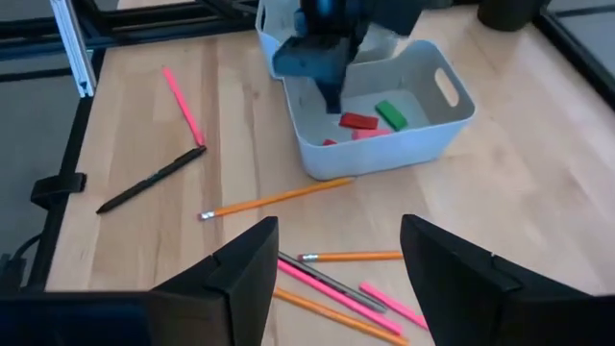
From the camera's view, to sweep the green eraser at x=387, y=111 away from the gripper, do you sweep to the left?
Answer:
no
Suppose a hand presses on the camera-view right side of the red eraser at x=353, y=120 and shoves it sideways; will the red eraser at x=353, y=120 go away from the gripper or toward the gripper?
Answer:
toward the gripper
